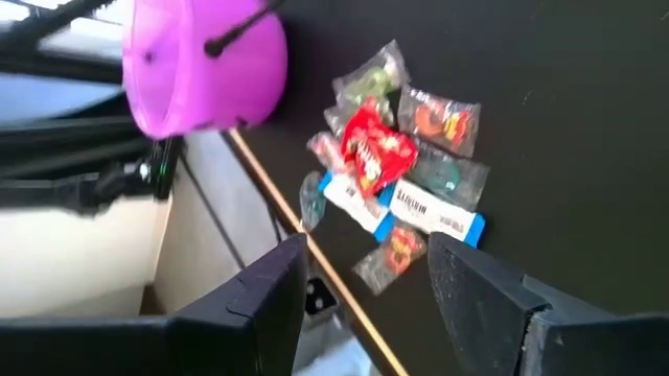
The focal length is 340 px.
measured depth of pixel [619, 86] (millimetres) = 191
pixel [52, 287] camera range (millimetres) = 2728
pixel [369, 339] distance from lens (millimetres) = 346
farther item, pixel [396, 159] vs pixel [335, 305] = pixel [335, 305]
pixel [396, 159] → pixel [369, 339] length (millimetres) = 191
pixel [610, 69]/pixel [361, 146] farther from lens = pixel [361, 146]
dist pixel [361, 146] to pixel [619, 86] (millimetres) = 185
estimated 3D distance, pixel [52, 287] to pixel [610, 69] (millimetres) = 3674
